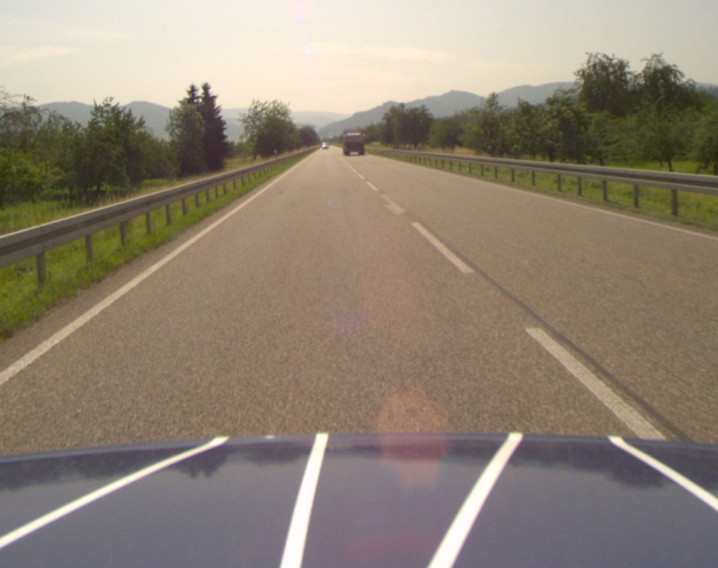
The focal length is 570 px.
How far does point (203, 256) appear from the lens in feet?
28.9

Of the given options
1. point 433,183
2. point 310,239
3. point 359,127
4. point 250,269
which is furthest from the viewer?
point 359,127

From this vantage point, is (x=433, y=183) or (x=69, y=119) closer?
(x=433, y=183)

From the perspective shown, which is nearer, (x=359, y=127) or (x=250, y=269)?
(x=250, y=269)

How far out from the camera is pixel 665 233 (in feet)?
32.0

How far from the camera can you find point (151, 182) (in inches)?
2643

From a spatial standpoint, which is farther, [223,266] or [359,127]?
[359,127]

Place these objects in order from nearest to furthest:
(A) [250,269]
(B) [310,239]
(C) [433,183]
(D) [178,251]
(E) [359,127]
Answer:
(A) [250,269] < (D) [178,251] < (B) [310,239] < (C) [433,183] < (E) [359,127]

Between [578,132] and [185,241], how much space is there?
2292 cm

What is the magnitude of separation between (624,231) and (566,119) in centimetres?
1914

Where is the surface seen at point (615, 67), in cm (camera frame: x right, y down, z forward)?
(3166, -2640, 6859)

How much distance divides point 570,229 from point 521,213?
2129 millimetres

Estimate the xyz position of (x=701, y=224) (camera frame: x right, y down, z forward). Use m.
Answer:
(6.48, -1.19, 11.34)

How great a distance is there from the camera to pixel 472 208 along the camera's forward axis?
1349 centimetres

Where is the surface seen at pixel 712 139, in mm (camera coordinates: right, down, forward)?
(20128, -8264, 33012)

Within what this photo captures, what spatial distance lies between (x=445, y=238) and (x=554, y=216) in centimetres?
348

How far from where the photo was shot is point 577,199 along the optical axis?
15.0 m

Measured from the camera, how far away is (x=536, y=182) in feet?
67.5

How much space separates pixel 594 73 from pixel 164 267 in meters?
73.9

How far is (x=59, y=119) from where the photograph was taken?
5597 centimetres

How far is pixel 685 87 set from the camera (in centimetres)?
6862

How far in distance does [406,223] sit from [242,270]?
4.66 m

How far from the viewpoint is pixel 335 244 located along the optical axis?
9578 millimetres
